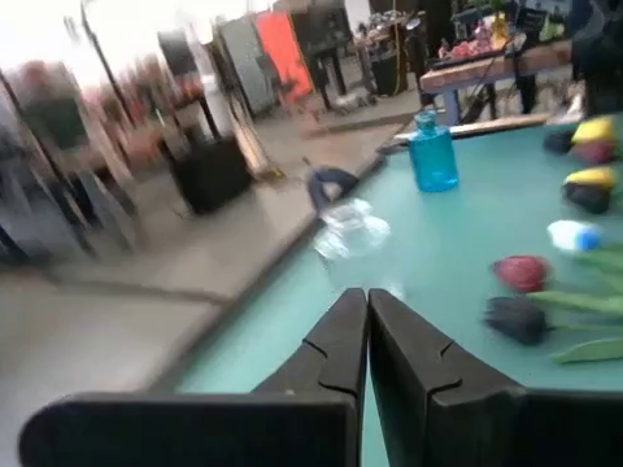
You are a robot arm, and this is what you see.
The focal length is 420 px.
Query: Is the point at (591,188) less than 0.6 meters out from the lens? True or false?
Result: true
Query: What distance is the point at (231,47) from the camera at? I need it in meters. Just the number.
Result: 4.98
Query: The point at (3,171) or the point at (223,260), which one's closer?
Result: point at (223,260)
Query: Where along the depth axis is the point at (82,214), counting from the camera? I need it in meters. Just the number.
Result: 3.73
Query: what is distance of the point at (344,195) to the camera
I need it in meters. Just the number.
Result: 0.69
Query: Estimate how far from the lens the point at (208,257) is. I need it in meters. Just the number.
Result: 3.08
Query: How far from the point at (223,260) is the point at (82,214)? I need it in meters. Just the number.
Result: 1.63
